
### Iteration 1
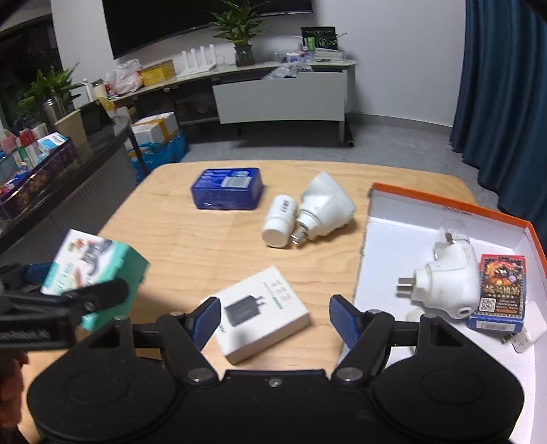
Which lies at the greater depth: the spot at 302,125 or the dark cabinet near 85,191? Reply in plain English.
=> Ranking the spot at 302,125 and the dark cabinet near 85,191 by depth, the farther comes out as the spot at 302,125.
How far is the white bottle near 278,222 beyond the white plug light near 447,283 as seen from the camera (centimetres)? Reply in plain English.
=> The white bottle near 278,222 is farther from the camera than the white plug light near 447,283 by 9.1 centimeters.

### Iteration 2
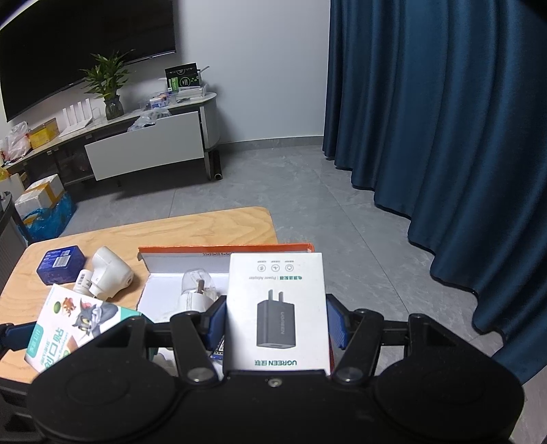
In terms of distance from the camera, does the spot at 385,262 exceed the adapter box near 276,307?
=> Yes

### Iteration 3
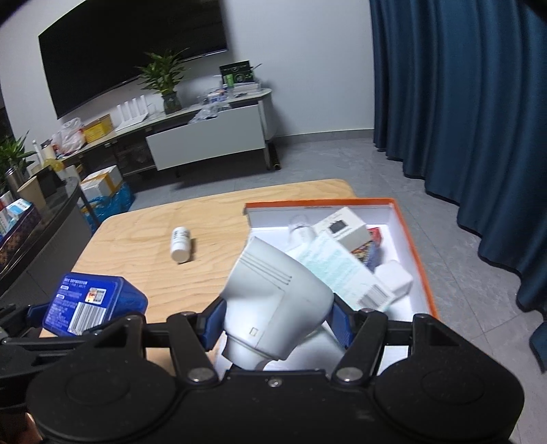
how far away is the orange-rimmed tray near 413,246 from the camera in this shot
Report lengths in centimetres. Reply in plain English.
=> Measured from the camera, the orange-rimmed tray near 413,246 is 26.7 centimeters away.
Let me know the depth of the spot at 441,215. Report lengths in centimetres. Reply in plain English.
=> Looking through the camera, the spot at 441,215 is about 92.7 centimeters away.
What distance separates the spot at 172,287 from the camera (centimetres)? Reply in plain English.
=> The camera depth at the spot at 172,287 is 33.0 centimeters.
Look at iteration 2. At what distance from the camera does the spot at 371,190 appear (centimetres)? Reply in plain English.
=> The spot at 371,190 sits 120.1 centimeters from the camera.
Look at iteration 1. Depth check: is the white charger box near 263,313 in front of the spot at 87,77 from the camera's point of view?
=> Yes
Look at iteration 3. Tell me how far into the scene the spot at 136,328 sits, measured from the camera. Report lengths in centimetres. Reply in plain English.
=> Looking through the camera, the spot at 136,328 is about 7.5 centimeters away.
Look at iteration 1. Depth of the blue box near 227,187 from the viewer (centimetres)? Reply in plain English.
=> The estimated depth of the blue box near 227,187 from the camera is 30.5 centimeters.
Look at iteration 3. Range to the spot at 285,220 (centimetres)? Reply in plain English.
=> The camera's distance to the spot at 285,220 comes out to 38.1 centimeters.
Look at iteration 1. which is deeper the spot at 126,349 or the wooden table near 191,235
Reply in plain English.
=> Comparing how far the spot at 126,349 and the wooden table near 191,235 are from the camera, the farther is the wooden table near 191,235.
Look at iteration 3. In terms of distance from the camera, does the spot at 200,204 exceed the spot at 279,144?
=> No
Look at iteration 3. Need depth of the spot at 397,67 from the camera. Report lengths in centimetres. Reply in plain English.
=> Seen from the camera, the spot at 397,67 lies at a depth of 95.7 centimeters.
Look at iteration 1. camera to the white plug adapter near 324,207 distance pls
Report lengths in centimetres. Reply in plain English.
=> Looking through the camera, the white plug adapter near 324,207 is about 24.8 centimeters away.
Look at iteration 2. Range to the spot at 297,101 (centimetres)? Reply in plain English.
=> Measured from the camera, the spot at 297,101 is 140.4 centimeters away.
